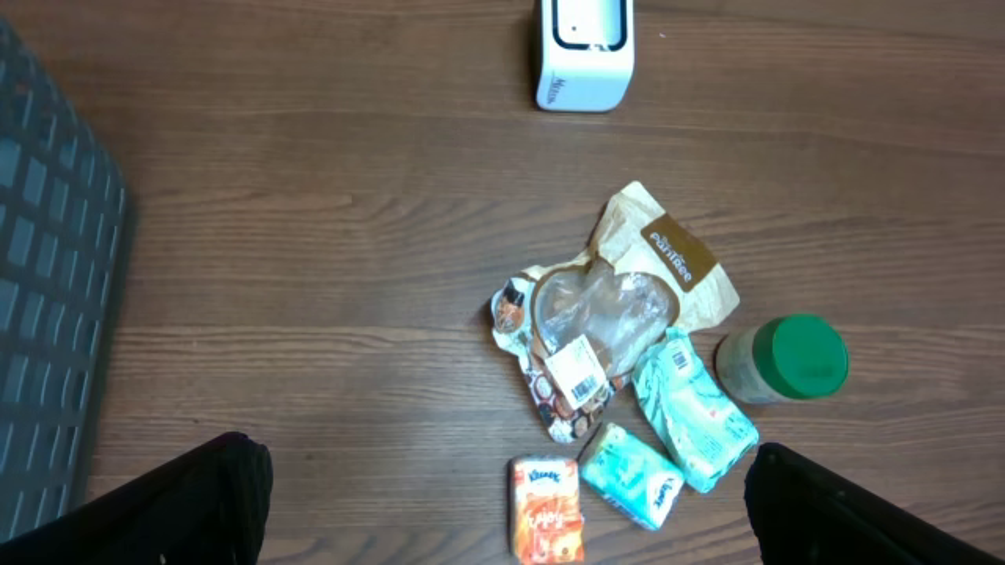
Suppose a toss meant for the green-lidded jar hit the white barcode scanner instead. Did it go wide to the right or left of the target, as seen by the camera?
Left.
Was the camera aimed too far right to have the green-lidded jar centred?
No.
If you swept your gaze across the photo from one side edge to the other, which edge, right or left, should you start from to reach the teal packet at x=707, y=432 as early as possible?
Right.
